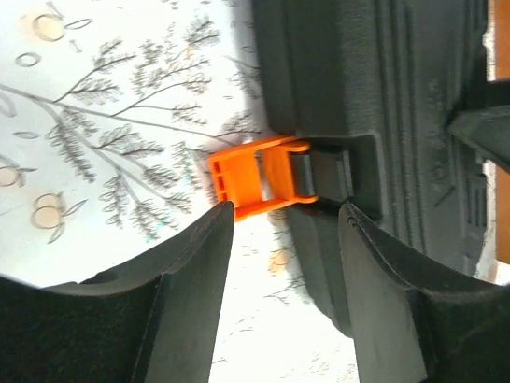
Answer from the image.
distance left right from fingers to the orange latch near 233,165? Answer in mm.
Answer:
left: 26 millimeters
